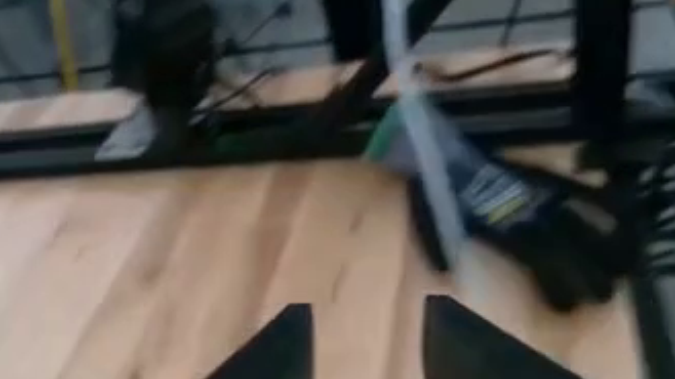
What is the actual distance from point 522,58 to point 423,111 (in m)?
0.17

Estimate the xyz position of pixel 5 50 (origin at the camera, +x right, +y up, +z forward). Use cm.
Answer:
(-167.6, 70.2, 330.3)

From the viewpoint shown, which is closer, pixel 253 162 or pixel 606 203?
pixel 606 203

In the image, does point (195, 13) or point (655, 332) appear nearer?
point (655, 332)

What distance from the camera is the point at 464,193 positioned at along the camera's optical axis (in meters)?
0.48

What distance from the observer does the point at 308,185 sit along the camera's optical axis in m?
0.56

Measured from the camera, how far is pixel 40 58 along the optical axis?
3.09 meters

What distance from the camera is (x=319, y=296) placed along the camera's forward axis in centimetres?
44.8

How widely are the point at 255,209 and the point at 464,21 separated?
81.94 inches

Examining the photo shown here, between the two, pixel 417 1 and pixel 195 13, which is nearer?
pixel 417 1

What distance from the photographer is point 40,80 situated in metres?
2.94

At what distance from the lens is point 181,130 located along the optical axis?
1.988 feet

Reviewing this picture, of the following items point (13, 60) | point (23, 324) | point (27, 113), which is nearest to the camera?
point (23, 324)

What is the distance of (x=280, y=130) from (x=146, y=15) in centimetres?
14.8

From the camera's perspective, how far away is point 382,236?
48.5cm

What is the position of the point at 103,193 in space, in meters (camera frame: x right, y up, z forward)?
(-0.218, -0.004, 0.610)

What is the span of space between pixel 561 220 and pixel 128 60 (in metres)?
0.36

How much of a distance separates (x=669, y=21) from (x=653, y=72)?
1.77 meters

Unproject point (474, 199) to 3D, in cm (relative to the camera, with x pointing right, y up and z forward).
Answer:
(9.7, -0.8, 47.7)

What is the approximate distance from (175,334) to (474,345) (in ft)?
1.28

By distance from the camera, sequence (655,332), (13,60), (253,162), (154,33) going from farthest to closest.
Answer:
(13,60) > (253,162) > (154,33) > (655,332)

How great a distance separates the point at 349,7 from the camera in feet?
3.12

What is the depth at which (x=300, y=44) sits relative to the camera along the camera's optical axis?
2476 mm
